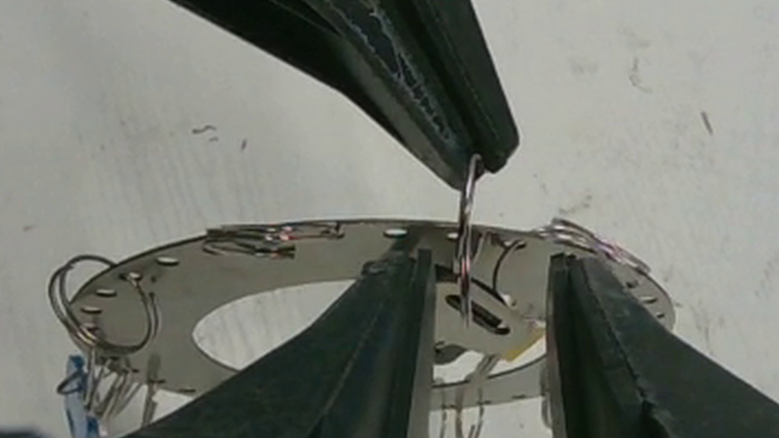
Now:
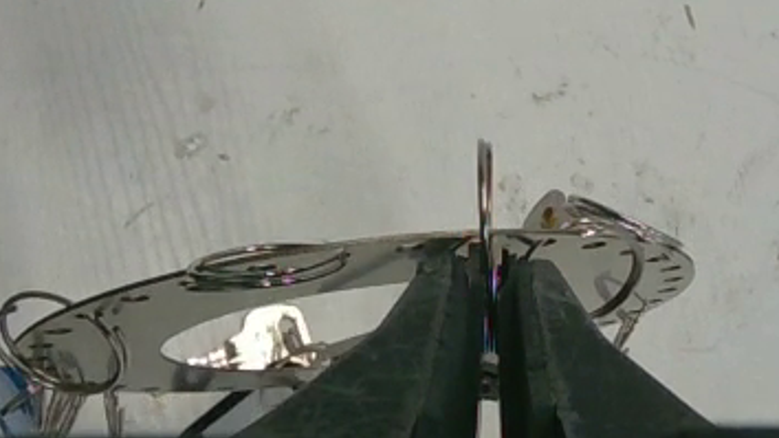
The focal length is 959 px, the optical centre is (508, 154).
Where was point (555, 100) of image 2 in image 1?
[580, 212]
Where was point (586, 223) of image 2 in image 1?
moved
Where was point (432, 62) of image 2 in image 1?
hidden
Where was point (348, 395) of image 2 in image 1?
on the gripper
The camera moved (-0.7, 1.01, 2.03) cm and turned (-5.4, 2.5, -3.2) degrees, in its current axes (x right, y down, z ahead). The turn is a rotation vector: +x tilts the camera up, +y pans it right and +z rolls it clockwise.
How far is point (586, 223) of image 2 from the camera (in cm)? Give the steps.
In image 1: it moved, so can't triangulate
Estimated depth ≈ 16.1 cm
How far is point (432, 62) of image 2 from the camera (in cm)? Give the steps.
In image 1: hidden, so can't triangulate
Estimated depth ≈ 38.2 cm
